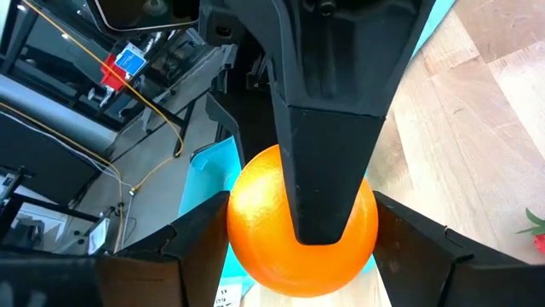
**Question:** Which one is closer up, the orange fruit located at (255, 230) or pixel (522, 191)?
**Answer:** The orange fruit located at (255, 230).

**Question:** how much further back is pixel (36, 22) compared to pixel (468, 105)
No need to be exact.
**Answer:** 289cm.

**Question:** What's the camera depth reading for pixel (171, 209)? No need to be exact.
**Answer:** 233cm.

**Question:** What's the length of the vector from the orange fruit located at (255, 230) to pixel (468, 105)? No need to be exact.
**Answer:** 26cm.

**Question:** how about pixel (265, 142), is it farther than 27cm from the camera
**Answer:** No.

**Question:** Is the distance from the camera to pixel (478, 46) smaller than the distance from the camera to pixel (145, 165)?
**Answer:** Yes.

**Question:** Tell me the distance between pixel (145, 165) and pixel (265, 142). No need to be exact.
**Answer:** 349cm.

